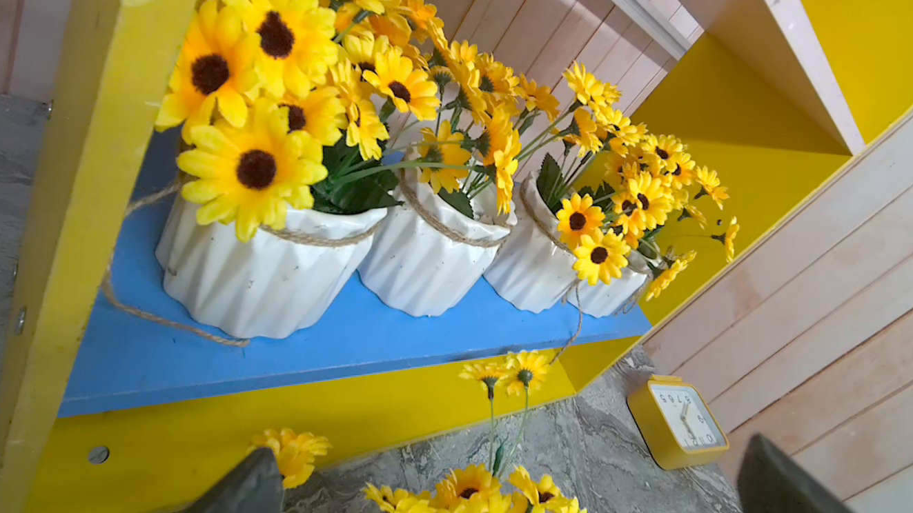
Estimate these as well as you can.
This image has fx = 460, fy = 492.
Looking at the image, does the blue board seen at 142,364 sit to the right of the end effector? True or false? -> False
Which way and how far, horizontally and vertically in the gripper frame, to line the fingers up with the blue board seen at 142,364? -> 152 mm to the left / 56 mm down
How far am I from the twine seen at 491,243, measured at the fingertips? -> 196 mm
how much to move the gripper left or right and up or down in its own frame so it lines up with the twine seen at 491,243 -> 12 mm to the left / 67 mm down
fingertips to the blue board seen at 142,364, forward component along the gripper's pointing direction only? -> 80 mm
